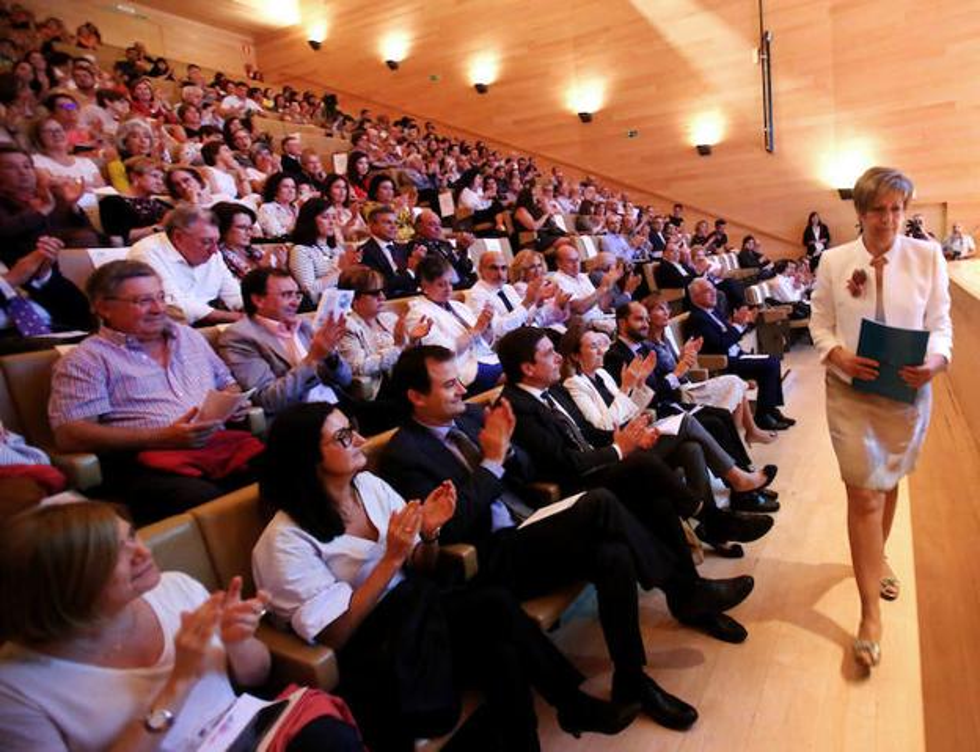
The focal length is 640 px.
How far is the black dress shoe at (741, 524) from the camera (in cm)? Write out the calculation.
Opposite edges: (699, 521), (771, 529)
True span across the view ≈ 23.5 cm
Span in pixels = √((771 − 699)² + (529 − 521)²) = 72 px
Distance from the camera = focal length × true span / span in pixels = 640 × 23.5 / 72 = 208.9 cm
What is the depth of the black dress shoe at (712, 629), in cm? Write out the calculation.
Opposite edges: (677, 617), (745, 640)
True span across the view ≈ 19.0 cm
Span in pixels = √((745 − 677)² + (640 − 617)²) = 72 px
Distance from the camera = focal length × true span / span in pixels = 640 × 19.0 / 72 = 168.9 cm
